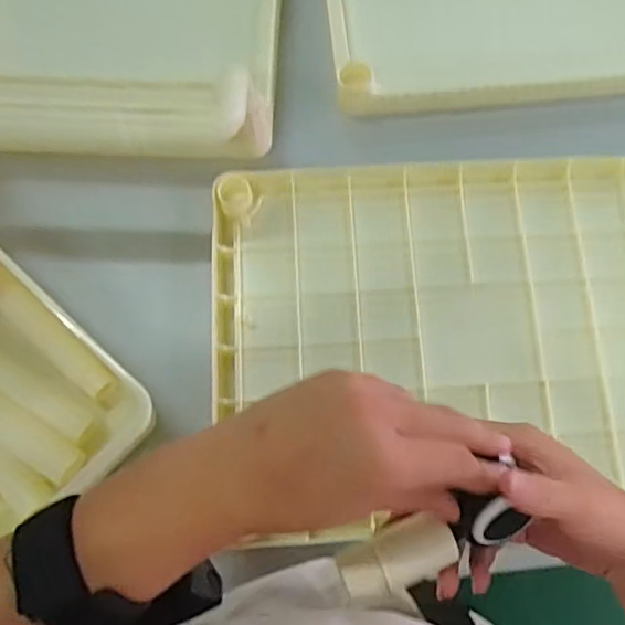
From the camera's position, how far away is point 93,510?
0.298 metres

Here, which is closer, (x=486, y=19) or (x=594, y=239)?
(x=594, y=239)

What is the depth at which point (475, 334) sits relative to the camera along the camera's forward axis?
0.586m

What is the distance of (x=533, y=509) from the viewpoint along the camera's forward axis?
0.980 ft

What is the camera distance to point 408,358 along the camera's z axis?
58.2 cm

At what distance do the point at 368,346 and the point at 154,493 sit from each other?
0.319 meters

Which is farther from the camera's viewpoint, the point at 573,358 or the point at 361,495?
the point at 573,358

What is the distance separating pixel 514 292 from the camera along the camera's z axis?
0.593m

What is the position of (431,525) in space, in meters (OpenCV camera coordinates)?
(0.063, 0.111, 0.337)

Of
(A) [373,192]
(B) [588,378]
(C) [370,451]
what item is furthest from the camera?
(A) [373,192]

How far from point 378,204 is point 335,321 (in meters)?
0.123

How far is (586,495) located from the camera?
0.304 metres

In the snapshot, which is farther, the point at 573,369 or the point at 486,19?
the point at 486,19

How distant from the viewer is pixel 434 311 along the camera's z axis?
0.594 metres

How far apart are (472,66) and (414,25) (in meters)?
0.079

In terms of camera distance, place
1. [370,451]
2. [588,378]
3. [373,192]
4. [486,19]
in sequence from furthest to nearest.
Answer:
[486,19] → [373,192] → [588,378] → [370,451]

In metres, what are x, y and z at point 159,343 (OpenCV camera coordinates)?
(-0.150, 0.031, 0.671)

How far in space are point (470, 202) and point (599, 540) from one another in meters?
0.382

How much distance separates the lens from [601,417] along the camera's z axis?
0.554 metres

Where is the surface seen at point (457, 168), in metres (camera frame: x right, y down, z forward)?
(0.143, -0.141, 0.629)

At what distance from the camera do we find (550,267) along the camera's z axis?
59.6 cm

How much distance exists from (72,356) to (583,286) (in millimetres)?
473

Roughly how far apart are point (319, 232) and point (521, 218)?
0.639 feet
